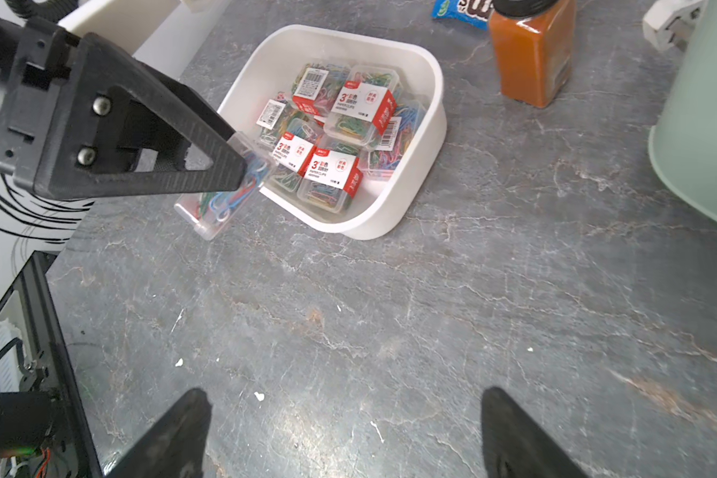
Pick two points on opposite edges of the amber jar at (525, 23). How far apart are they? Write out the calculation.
True span ≈ 5.7 cm
Edges: (488, 21), (574, 27)
Apparent span = sqrt((574 - 488)^2 + (27 - 21)^2) = 86 px
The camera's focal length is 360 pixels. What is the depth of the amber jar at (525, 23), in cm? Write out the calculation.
Distance = focal length * true span / apparent span = 360 * 5.7 / 86 = 23.9 cm
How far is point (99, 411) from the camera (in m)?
0.417
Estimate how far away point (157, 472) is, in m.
0.069
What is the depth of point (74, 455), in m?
0.394
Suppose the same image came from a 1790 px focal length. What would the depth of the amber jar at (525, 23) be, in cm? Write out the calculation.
Distance = focal length * true span / apparent span = 1790 * 5.7 / 86 = 118.6 cm
